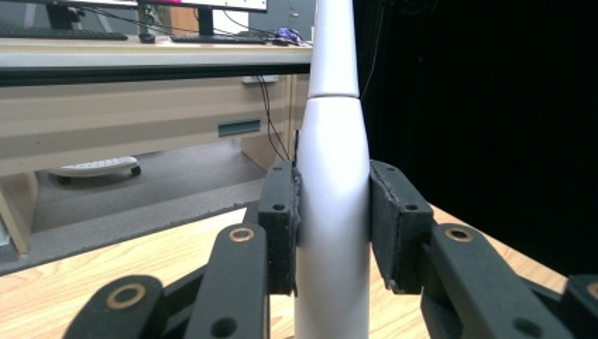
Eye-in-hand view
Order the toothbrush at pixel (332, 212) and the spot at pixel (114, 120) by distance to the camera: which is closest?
toothbrush at pixel (332, 212)

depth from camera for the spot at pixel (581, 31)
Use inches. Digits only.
31.1

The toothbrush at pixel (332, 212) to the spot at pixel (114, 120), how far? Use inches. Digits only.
48.8

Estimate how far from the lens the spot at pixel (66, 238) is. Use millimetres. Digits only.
1172

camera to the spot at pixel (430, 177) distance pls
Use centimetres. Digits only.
126.0

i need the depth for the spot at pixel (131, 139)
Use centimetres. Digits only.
117.3

